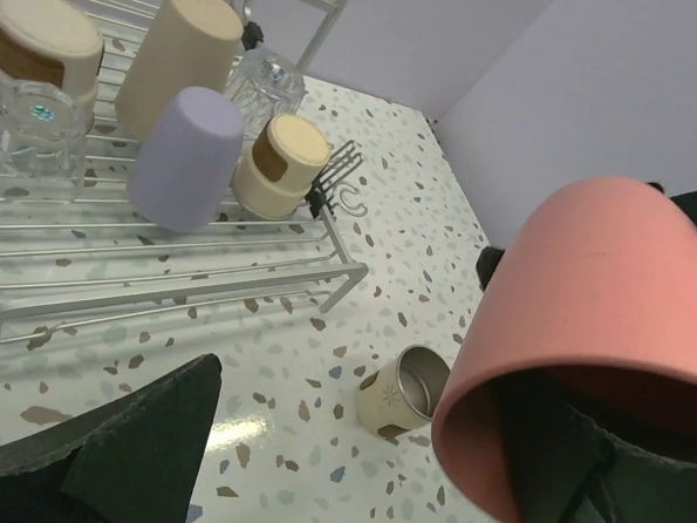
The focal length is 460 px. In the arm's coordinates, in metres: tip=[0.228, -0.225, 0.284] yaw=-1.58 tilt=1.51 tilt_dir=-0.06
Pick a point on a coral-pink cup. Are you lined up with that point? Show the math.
Coral-pink cup: at (610, 296)
Spot straight below the gripper: (150, 508)
Error right in the image ≈ 0.015 m
Error up in the image ≈ -0.014 m (measured parallel to the ground, though from here the point appears above the landing spot)
Image right, in the arm's axes = (cos(yaw), sin(yaw)) = (cos(-1.58), sin(-1.58)) = (-0.009, -1.000)
Image up, in the arm's axes = (-sin(yaw), cos(yaw)) = (1.000, -0.009)
Move = error right * image right + error up * image up = 0.015 * (-0.009, -1.000) + (-0.014) * (1.000, -0.009) = (-0.014, -0.015) m
New position = tip + move = (0.228, -0.225) + (-0.014, -0.015) = (0.214, -0.240) m
Length of the move = sqrt((-0.014)^2 + (-0.015)^2) = 0.021 m
Lined up (within 0.02 m)? 0.021 >= 0.02, so no
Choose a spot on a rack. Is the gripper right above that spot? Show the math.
Rack: at (102, 264)
Spot straight below the gripper: (150, 508)
Error right in the image ≈ -0.092 m
Error up in the image ≈ 0.182 m
Image right, in the arm's axes = (cos(yaw), sin(yaw)) = (cos(-1.58), sin(-1.58)) = (-0.009, -1.000)
Image up, in the arm's axes = (-sin(yaw), cos(yaw)) = (1.000, -0.009)
Move = error right * image right + error up * image up = -0.092 * (-0.009, -1.000) + 0.182 * (1.000, -0.009) = (0.183, 0.090) m
New position = tip + move = (0.228, -0.225) + (0.183, 0.090) = (0.411, -0.135) m
Length of the move = sqrt(0.183^2 + 0.090^2) = 0.204 m
Lined up (within 0.02 m)? 0.204 >= 0.02, so no
